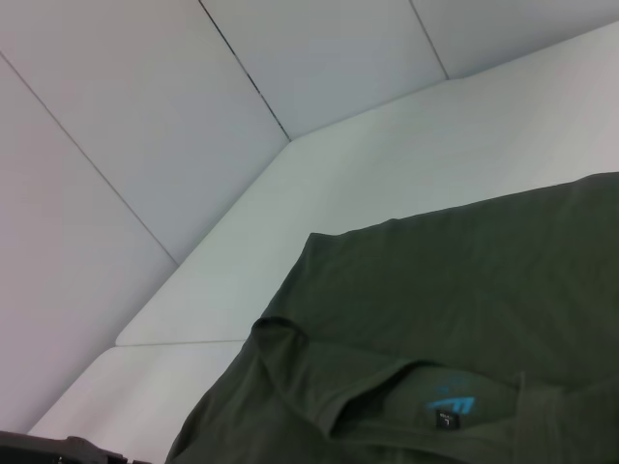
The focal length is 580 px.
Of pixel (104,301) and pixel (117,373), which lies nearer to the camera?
pixel (117,373)
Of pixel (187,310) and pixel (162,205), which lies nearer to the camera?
pixel (187,310)
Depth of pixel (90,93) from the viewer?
approximately 99.4 cm
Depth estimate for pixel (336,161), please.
approximately 101.6 cm
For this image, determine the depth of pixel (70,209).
approximately 95.0 cm
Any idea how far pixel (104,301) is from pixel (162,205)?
approximately 19.9 cm
